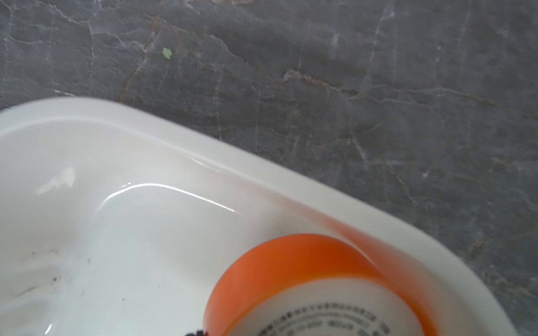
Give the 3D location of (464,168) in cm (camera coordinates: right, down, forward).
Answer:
(8.5, 0.0, 13.9)

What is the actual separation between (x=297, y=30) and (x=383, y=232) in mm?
103

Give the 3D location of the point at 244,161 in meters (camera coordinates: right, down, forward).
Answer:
(-0.006, -0.001, 0.071)

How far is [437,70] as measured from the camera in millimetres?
142

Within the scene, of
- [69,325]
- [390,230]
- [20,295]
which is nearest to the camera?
[390,230]

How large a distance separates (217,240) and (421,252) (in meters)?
0.08

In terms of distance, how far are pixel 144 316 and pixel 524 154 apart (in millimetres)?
179

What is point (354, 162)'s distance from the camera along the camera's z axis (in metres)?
0.14

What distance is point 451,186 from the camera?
0.14 m

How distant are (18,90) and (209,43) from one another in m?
0.10

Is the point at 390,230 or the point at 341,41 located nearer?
the point at 390,230

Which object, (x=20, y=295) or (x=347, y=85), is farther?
(x=347, y=85)

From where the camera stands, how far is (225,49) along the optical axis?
13.9 cm

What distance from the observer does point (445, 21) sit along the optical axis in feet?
0.47

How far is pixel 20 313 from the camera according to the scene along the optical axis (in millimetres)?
103

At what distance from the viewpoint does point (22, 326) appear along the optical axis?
10.6 cm

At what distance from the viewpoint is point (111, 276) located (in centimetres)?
12.4
